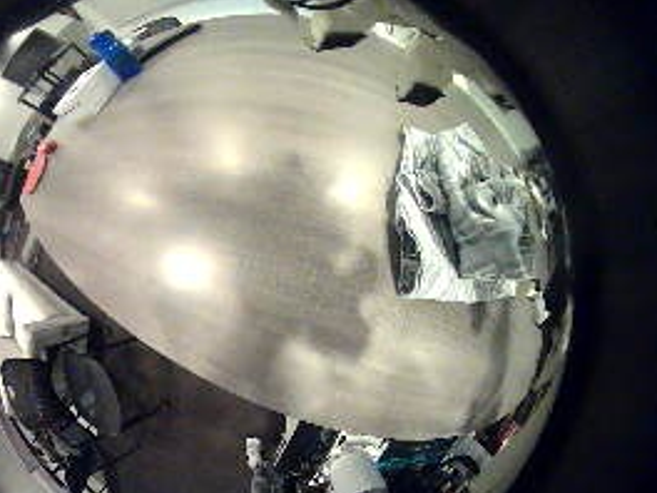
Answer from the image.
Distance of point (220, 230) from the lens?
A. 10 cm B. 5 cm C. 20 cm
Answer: C
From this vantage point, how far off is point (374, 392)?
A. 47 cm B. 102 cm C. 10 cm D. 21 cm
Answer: D
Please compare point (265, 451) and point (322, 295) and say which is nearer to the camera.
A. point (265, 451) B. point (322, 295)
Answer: B
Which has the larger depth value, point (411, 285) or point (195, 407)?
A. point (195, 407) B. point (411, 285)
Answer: A
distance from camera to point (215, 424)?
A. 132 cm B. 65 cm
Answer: B
